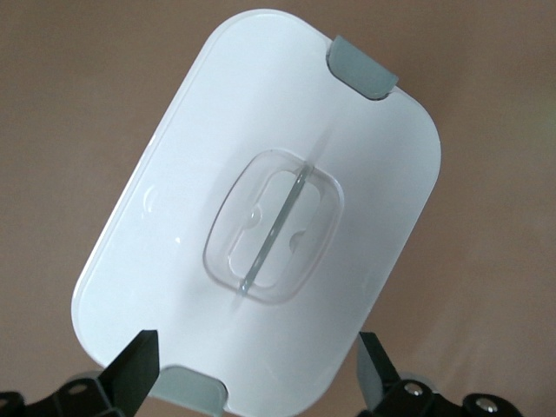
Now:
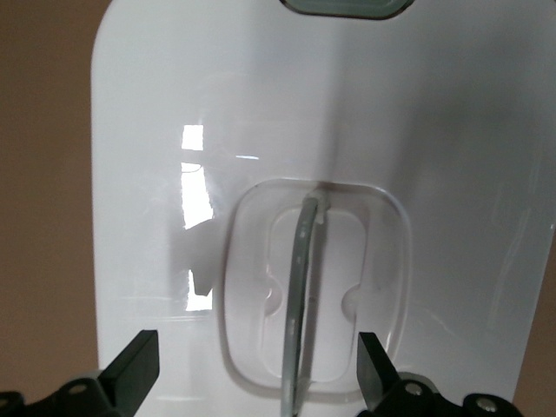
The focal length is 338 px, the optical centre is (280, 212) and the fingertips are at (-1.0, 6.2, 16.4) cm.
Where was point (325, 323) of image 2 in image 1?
[277, 247]
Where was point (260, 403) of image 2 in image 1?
[214, 286]
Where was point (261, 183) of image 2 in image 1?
[276, 150]
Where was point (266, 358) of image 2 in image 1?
[232, 257]
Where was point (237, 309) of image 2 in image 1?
[227, 217]
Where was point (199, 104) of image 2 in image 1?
[263, 90]
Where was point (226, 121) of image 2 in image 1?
[273, 107]
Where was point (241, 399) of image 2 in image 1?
[202, 279]
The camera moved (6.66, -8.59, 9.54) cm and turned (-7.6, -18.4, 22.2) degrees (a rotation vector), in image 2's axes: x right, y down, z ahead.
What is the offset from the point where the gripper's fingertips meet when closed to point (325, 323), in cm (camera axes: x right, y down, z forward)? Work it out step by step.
In image 1: (277, 247)
Lens distortion: small
Without the rotation = (277, 247) rotated by (7.6, 18.4, -22.2) degrees = (392, 180)
Disparity in y = 180 - 323 = -143 px
Pixels from centre = 180 - 212 = -32 px
Depth = (focal length * move down - pixels from centre * move ahead) / disparity = (338 * (-8.59) - (-32) * 9.54) / (-143) = (-2903.42 - (-305.28)) / (-143) = -2598.14 / (-143) = 18.2 cm
Right of the camera = (x - centre x) * depth / focal length = (325 - 280) * 18.2 / 338 = 2.4 cm
Down from the camera = (y - centre y) * depth / focal length = (323 - 212) * 18.2 / 338 = 6.0 cm
Offset = (right, down, depth) - fingertips = (2.4, 6.0, 18.2) - (-1.0, 6.2, 16.4) = (3.4, -0.2, 1.8) cm
Between the fingers? no
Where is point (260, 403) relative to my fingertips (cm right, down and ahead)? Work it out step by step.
In image 1: (214, 286)
Lens distortion: small
Without the rotation = (214, 286) rotated by (7.6, 18.4, -22.2) degrees = (345, 239)
Disparity in y = 239 - 403 = -164 px
Pixels from centre = 239 - 212 = 27 px
Depth = (focal length * move down - pixels from centre * move ahead) / disparity = (338 * (-8.59) - 27 * 9.54) / (-164) = (-2903.42 - 257.58) / (-164) = -3161 / (-164) = 19.3 cm
Right of the camera = (x - centre x) * depth / focal length = (260 - 280) * 19.3 / 338 = -1.1 cm
Down from the camera = (y - centre y) * depth / focal length = (403 - 212) * 19.3 / 338 = 10.9 cm
Offset = (right, down, depth) - fingertips = (-1.1, 10.9, 19.3) - (-1.0, 6.2, 16.4) = (-0.1, 4.7, 2.9) cm
Between the fingers? no
